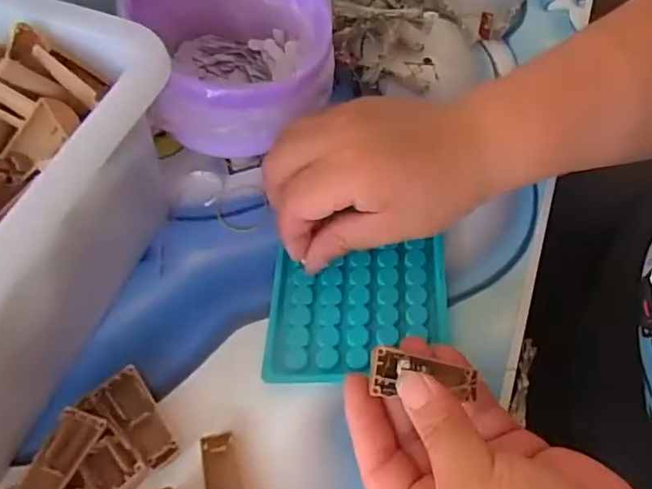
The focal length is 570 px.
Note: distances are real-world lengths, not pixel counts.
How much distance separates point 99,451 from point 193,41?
0.793ft

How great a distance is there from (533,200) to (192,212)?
0.204 meters

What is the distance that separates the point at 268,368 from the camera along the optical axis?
0.990 ft

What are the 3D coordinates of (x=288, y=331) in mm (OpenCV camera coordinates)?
(-17, 45, 313)

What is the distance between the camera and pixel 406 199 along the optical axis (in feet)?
0.892

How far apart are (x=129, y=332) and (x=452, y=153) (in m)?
0.192

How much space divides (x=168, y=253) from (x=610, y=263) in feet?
1.006

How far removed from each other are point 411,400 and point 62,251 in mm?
164

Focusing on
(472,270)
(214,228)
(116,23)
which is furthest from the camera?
(214,228)

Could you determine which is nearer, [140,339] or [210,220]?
[140,339]

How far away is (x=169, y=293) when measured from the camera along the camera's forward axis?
33.5 centimetres

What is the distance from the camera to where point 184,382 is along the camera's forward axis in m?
0.308

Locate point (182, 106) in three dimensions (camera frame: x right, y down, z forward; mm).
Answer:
(-72, -72, 304)

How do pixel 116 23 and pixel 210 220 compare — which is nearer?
pixel 116 23

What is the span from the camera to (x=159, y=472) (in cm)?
28.9

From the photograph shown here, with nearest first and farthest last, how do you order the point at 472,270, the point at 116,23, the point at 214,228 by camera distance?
1. the point at 116,23
2. the point at 472,270
3. the point at 214,228

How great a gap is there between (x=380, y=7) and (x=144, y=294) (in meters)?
0.248

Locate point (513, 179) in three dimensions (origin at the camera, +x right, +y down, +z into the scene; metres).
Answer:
(0.100, -0.034, 0.291)

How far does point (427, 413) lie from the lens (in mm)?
240

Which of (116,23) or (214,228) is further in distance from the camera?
(214,228)

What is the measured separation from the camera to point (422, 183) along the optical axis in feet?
0.887

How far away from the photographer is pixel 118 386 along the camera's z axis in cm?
30.3

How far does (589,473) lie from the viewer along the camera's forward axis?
0.218 m
